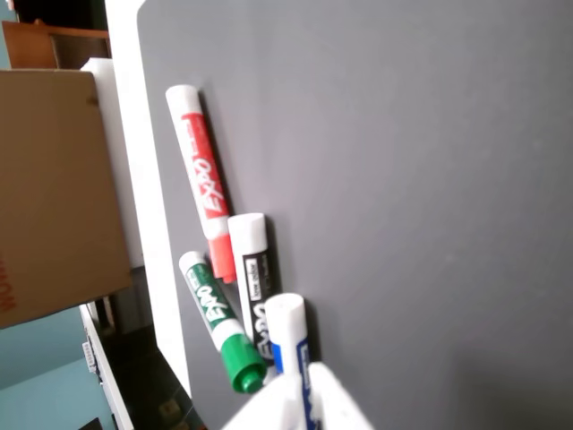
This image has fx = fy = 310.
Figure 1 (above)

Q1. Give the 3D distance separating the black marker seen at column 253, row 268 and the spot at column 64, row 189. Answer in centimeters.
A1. 58.2 centimetres.

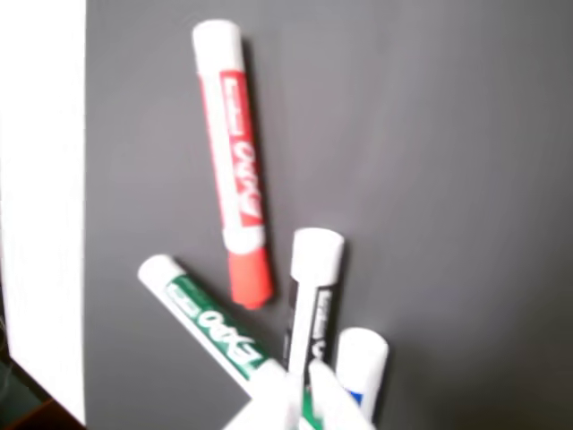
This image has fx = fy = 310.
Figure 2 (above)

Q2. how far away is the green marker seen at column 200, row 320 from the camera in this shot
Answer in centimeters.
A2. 15.9 centimetres.

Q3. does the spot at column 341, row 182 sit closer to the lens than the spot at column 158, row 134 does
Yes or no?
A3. Yes.

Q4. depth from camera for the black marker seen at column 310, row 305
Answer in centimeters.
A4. 13.7 centimetres.

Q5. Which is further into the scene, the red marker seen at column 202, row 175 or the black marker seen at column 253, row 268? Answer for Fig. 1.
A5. The red marker.

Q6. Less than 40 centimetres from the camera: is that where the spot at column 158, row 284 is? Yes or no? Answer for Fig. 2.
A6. Yes.

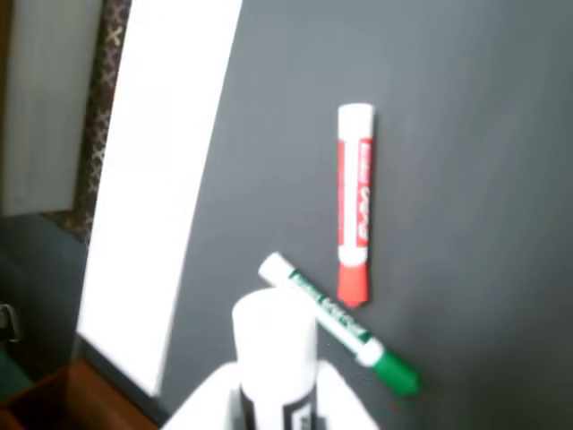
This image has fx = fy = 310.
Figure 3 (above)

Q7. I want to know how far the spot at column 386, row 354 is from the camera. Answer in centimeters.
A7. 19.8 centimetres.

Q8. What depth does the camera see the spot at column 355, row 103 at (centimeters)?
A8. 19.8 centimetres.

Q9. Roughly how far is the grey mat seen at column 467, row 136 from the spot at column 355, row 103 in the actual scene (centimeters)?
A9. 6.8 centimetres.

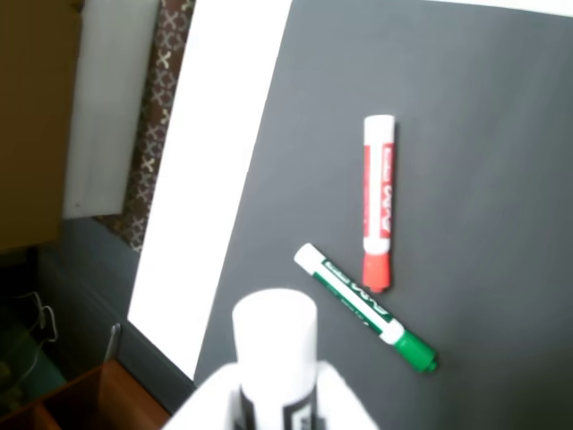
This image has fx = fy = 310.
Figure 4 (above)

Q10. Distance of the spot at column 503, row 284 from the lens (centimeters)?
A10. 20.3 centimetres.

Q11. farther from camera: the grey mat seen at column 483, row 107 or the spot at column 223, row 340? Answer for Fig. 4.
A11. The spot at column 223, row 340.

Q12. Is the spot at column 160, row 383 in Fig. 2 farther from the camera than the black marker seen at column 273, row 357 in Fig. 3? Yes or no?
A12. Yes.

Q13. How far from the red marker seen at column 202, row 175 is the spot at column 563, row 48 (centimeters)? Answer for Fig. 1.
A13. 16.8 centimetres.

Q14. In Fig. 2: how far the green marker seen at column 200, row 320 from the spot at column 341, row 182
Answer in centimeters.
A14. 9.8 centimetres.

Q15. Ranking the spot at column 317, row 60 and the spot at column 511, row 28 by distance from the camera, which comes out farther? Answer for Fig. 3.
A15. The spot at column 317, row 60.

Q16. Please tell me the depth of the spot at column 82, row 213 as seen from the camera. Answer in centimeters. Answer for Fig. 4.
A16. 60.0 centimetres.

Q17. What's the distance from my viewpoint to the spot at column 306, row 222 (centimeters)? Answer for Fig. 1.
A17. 14.2 centimetres.

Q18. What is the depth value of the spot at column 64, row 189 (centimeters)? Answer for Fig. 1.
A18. 58.2 centimetres.

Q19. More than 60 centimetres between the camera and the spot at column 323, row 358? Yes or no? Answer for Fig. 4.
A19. No.

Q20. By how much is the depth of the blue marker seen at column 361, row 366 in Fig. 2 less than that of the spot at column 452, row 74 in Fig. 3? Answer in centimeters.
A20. 4.1 centimetres.

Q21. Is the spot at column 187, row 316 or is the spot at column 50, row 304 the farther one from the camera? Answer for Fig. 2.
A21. The spot at column 50, row 304.

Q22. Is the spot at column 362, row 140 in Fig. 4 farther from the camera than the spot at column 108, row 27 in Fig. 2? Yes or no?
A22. Yes.

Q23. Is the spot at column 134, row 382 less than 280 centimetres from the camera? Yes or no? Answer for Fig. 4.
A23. Yes.

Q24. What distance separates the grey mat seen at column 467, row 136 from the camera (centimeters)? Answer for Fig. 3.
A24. 17.5 centimetres.

